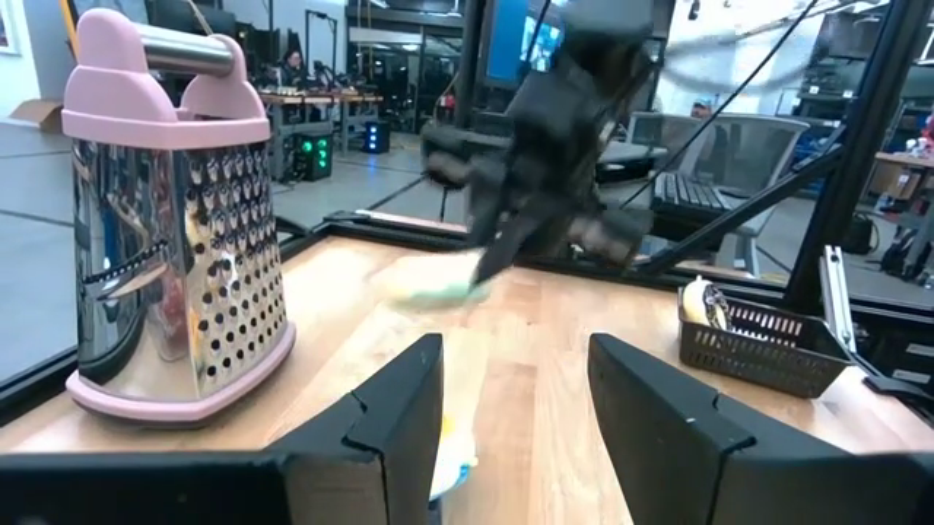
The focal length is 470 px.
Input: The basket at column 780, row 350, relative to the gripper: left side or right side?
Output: Right
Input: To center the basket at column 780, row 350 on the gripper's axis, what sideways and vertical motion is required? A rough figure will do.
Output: 29 cm to the right / 17 cm down
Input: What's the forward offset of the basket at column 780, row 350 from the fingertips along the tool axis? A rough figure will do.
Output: 30 cm
